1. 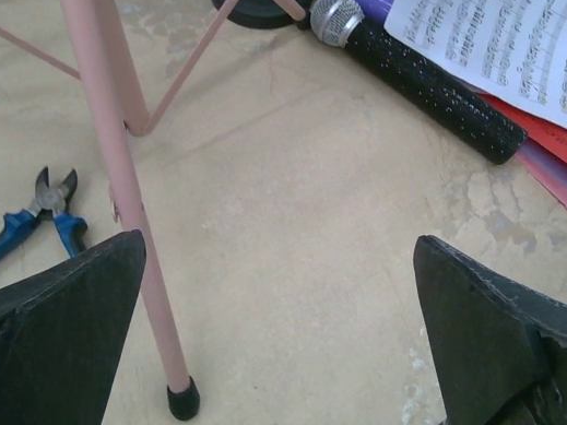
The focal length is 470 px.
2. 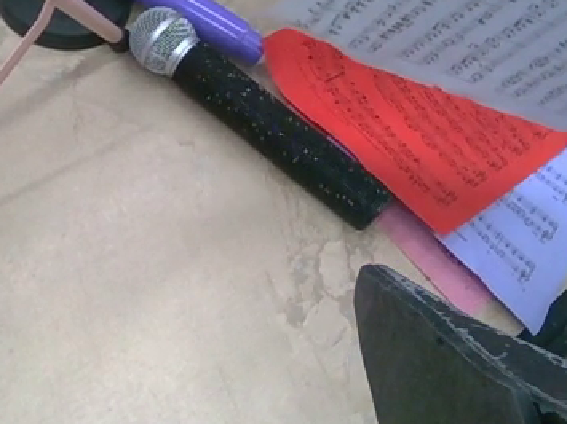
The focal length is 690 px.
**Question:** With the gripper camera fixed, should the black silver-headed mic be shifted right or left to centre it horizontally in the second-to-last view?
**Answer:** Left

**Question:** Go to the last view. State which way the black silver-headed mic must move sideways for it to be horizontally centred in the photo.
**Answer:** Right

